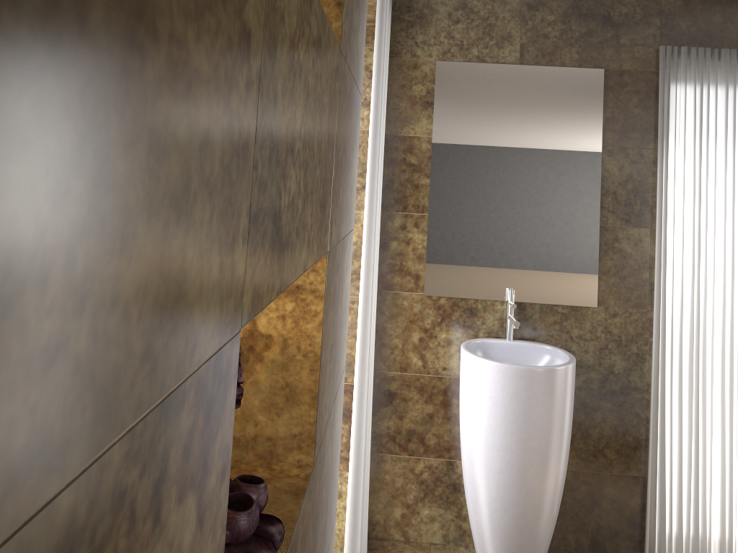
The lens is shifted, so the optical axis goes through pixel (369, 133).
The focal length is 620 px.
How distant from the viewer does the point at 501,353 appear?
2.72 metres

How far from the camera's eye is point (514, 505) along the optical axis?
233cm

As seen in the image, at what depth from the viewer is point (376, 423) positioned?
2.78m

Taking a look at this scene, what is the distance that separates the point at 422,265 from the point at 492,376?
1.98 feet

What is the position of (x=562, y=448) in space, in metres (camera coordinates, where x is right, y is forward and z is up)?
(0.74, 2.38, -1.20)

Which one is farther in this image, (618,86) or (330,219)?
(618,86)

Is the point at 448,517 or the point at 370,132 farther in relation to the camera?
the point at 448,517

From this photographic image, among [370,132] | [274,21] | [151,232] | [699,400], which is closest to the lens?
[151,232]

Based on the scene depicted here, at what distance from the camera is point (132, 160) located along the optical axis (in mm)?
279

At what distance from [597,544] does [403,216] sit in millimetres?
1631

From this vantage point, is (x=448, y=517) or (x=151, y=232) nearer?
(x=151, y=232)

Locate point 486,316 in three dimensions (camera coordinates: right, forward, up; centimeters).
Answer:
(53, 279, -82)

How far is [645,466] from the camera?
8.88ft

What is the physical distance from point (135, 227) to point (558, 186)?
2.72 metres

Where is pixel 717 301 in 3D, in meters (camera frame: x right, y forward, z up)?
(1.53, 2.74, -0.74)

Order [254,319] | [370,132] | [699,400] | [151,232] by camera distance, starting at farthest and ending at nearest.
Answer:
[699,400], [370,132], [254,319], [151,232]

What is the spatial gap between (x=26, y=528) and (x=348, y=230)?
4.23ft

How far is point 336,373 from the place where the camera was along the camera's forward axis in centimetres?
137

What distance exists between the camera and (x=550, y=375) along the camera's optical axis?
2345 mm

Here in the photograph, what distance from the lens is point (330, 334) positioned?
1202 millimetres

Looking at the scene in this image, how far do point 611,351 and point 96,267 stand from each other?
291cm

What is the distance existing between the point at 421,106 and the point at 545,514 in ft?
5.59

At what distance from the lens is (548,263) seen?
2792 mm
